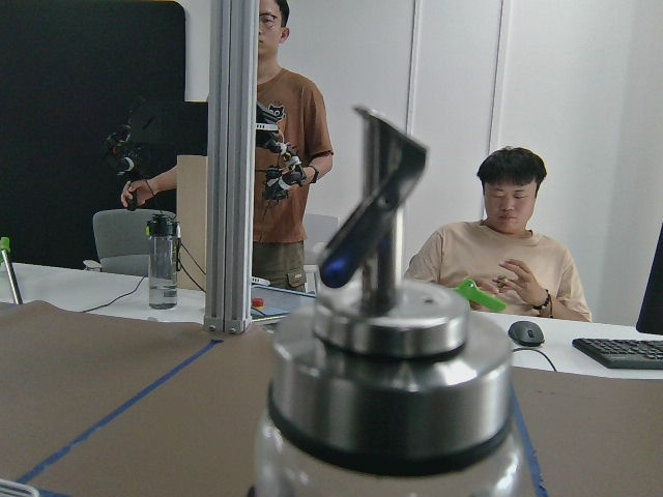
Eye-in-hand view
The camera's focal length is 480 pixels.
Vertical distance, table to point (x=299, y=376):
152 millimetres
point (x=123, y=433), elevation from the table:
0 millimetres
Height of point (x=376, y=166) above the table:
251 millimetres
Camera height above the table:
245 millimetres
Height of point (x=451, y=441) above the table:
132 millimetres
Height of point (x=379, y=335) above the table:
176 millimetres
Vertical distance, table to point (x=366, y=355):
165 millimetres
